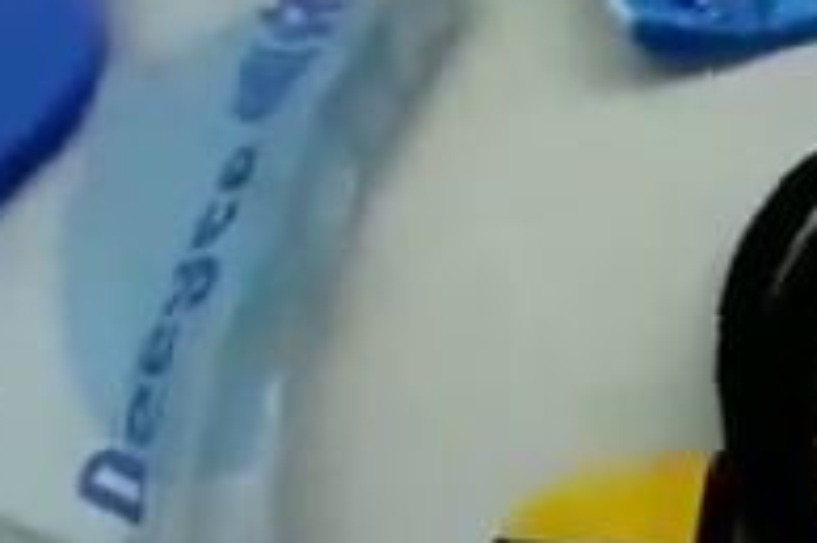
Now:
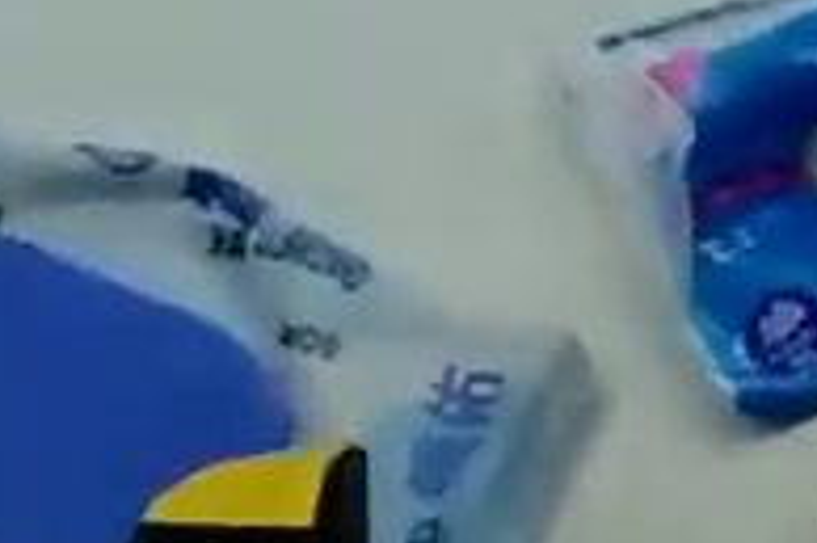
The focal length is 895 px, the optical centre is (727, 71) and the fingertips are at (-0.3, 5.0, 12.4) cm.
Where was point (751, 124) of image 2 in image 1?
out of view
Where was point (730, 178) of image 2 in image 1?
out of view
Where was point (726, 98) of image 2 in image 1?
out of view
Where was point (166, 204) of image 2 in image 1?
out of view
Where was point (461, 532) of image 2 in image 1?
[280, 162]
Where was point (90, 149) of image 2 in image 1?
out of view
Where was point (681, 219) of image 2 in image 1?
out of view
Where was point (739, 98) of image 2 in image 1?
out of view
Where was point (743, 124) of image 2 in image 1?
out of view
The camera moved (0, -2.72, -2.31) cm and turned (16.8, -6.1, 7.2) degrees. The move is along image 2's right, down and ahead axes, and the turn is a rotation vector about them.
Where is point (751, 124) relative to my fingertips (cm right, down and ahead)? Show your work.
Same point in image 1: out of view, so can't triangulate
Depth ≈ 19.0 cm
Right of the camera = (x - centre x) * depth / focal length = (751 - 727) * 19.0 / 895 = 0.5 cm
Down from the camera = (y - centre y) * depth / focal length = (124 - 71) * 19.0 / 895 = 1.1 cm
Offset = (right, down, depth) - fingertips = (0.5, 1.1, 19.0) - (-0.3, 5.0, 12.4) = (0.8, -3.9, 6.6) cm
Between the fingers? no
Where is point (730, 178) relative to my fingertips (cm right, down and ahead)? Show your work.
Same point in image 1: out of view, so can't triangulate
Depth ≈ 19.1 cm
Right of the camera = (x - centre x) * depth / focal length = (730 - 727) * 19.1 / 895 = 0.1 cm
Down from the camera = (y - centre y) * depth / focal length = (178 - 71) * 19.1 / 895 = 2.3 cm
Offset = (right, down, depth) - fingertips = (0.1, 2.3, 19.1) - (-0.3, 5.0, 12.4) = (0.4, -2.7, 6.7) cm
Between the fingers? no
